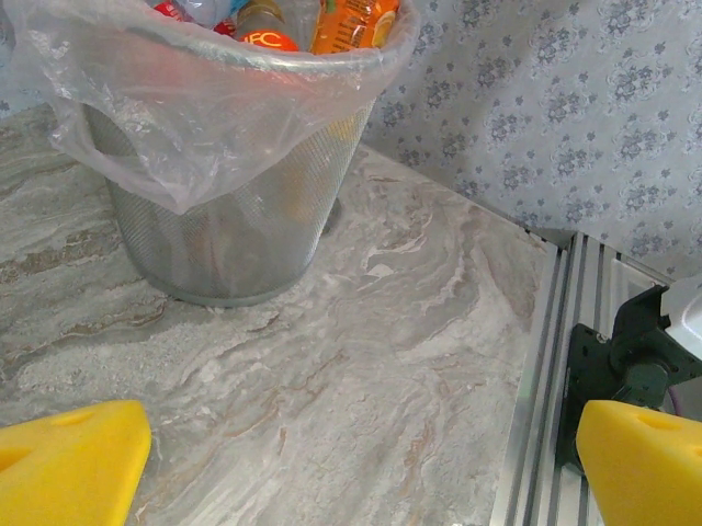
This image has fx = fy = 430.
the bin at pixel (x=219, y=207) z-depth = 335 millimeters
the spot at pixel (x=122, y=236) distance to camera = 437 millimeters
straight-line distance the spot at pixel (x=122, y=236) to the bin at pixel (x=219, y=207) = 168 millimeters
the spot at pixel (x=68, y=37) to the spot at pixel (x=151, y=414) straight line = 286 millimeters
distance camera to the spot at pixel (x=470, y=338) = 507 millimeters
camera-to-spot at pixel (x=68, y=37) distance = 198 millimeters
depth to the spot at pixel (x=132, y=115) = 232 millimeters
